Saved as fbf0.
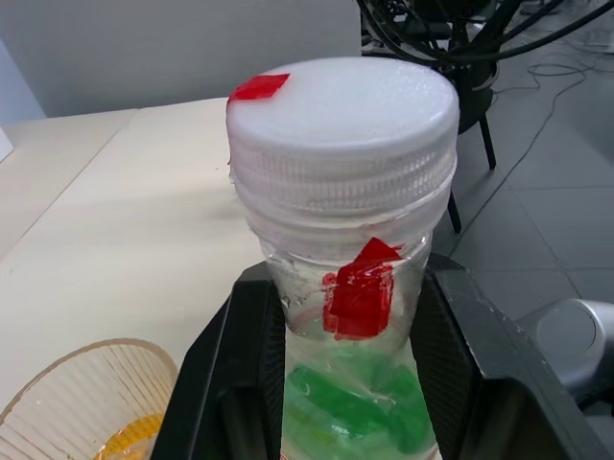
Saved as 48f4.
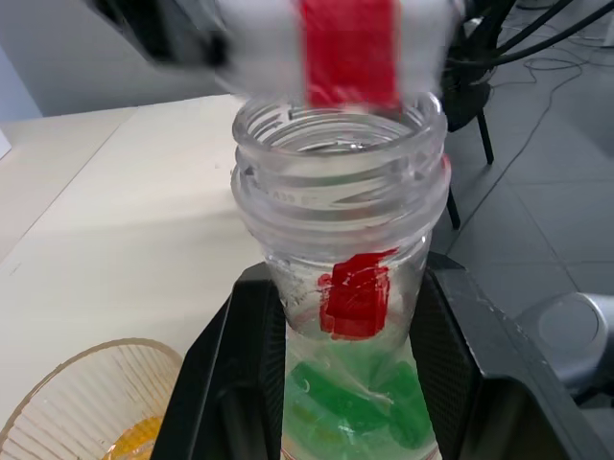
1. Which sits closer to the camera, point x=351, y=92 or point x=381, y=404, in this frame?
point x=351, y=92
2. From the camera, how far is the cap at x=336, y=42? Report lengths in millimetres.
53
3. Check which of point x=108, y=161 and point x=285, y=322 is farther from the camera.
point x=108, y=161
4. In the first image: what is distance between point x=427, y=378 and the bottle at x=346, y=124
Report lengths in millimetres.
51
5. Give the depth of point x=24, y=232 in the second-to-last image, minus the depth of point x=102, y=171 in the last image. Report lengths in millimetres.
-90
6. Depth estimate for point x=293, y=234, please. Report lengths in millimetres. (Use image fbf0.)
60
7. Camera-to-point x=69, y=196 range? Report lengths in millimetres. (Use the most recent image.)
435
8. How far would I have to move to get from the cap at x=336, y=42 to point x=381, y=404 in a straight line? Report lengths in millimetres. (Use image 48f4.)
80
